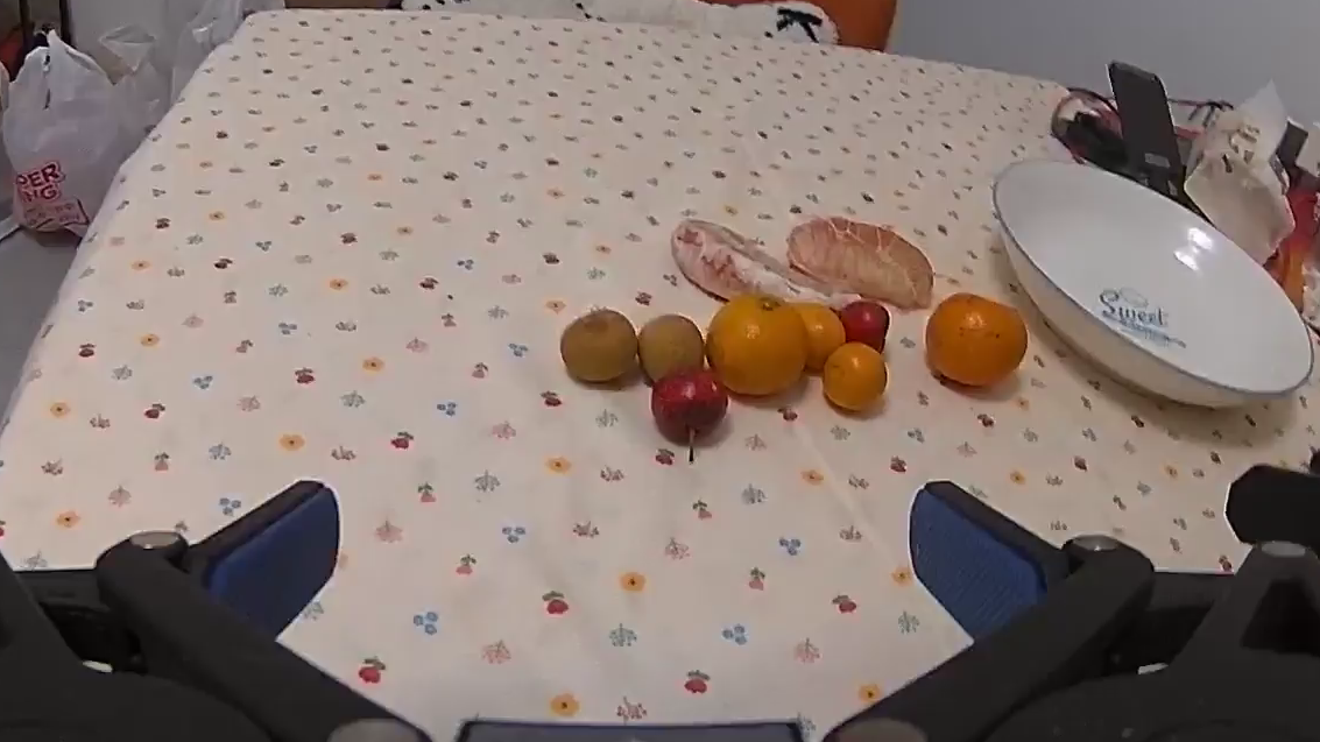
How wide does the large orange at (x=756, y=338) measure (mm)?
Somewhere near 36 mm.

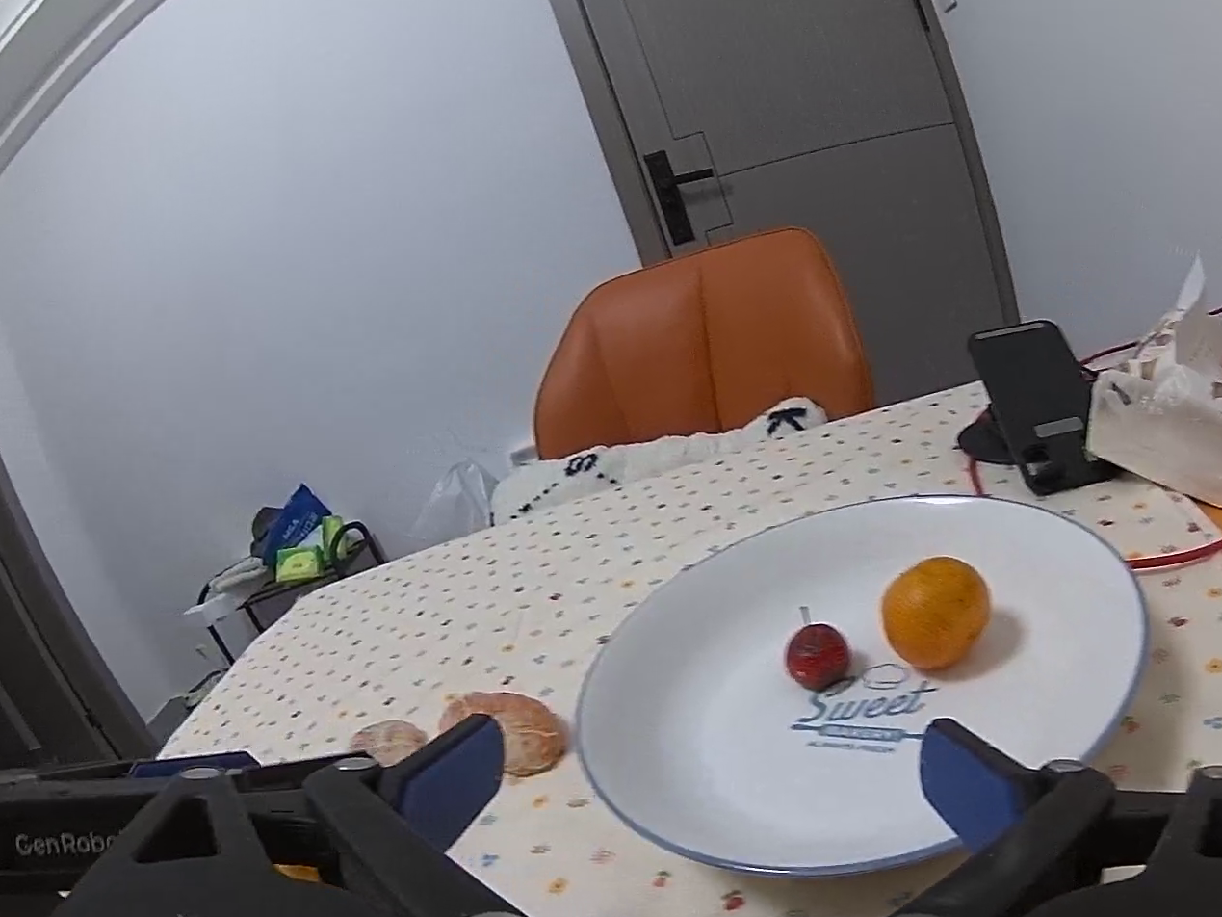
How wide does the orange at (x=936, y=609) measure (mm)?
Somewhere near 41 mm.

